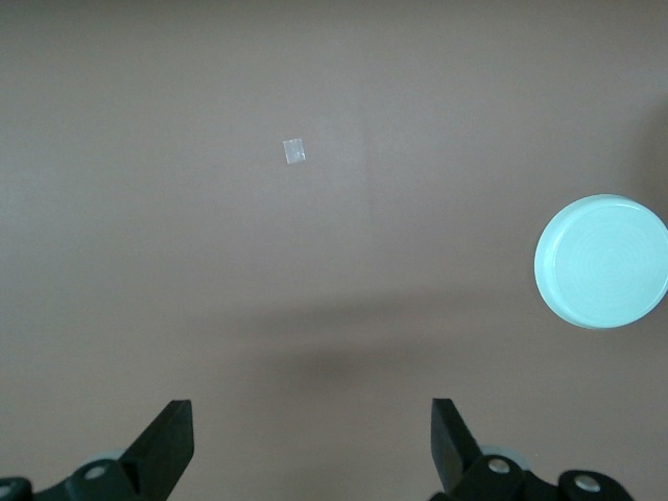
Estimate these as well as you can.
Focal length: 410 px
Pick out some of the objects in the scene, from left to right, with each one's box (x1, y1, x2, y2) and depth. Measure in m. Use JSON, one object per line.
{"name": "clear tape piece", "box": [283, 138, 306, 164], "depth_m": 0.530}
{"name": "light blue plastic lid", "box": [534, 194, 668, 329], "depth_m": 0.521}

